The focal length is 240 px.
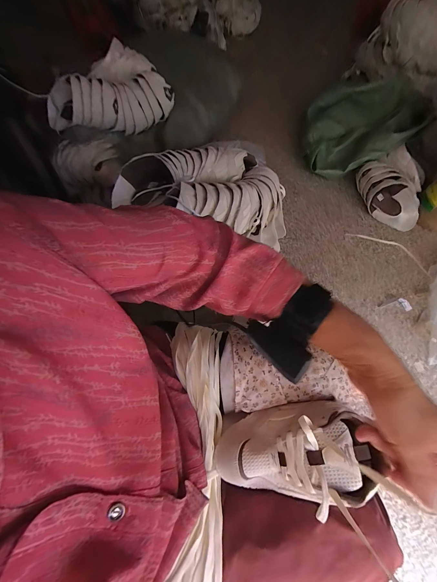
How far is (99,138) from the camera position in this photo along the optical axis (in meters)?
0.751

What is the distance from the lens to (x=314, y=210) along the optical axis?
1.014 metres

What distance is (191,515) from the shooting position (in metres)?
0.267

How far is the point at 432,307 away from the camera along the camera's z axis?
869 mm

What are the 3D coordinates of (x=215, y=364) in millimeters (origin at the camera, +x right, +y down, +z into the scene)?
(-5, 115, 368)

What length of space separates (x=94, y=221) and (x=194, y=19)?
1372 millimetres

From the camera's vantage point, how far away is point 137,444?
0.213 metres

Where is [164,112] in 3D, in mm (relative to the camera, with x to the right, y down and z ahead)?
(-174, -570, 754)

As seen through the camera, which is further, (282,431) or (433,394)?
(433,394)

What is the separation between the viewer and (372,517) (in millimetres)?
307

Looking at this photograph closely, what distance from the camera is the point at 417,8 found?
1014 mm

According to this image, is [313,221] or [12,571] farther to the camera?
[313,221]

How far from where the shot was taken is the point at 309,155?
41.30 inches

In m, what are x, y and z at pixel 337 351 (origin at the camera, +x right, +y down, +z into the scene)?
(0.111, 0.056, 0.220)

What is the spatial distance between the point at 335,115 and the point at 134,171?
37.64 inches

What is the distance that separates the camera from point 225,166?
63.3 centimetres

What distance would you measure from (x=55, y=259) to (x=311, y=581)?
441 millimetres

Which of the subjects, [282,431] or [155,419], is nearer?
[155,419]

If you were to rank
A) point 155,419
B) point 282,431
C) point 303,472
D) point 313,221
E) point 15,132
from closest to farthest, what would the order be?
point 155,419 → point 303,472 → point 282,431 → point 15,132 → point 313,221

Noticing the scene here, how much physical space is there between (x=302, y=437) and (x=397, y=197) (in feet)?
3.661

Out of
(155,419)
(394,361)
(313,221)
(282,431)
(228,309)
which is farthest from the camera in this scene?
(313,221)

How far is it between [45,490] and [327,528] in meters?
0.329

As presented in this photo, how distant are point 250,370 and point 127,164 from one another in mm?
566
